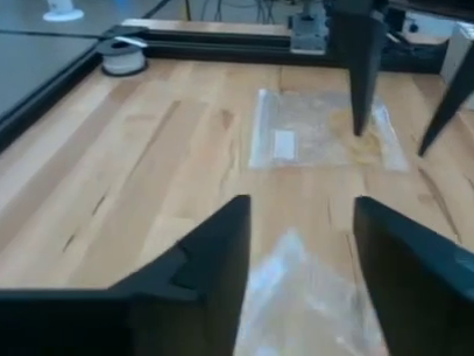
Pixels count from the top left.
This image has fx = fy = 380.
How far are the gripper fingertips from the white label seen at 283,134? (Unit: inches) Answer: 12.0
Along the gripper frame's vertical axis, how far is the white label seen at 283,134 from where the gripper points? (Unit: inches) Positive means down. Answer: 2.8
